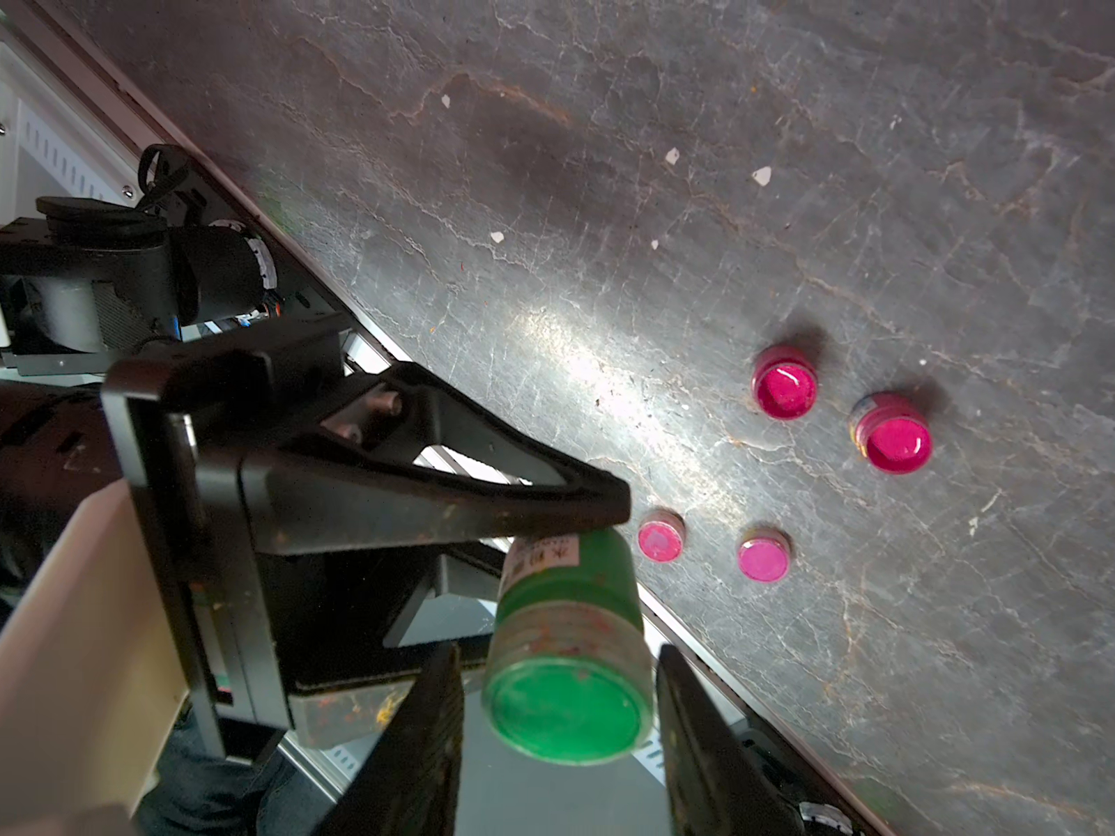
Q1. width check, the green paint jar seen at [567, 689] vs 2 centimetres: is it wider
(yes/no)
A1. yes

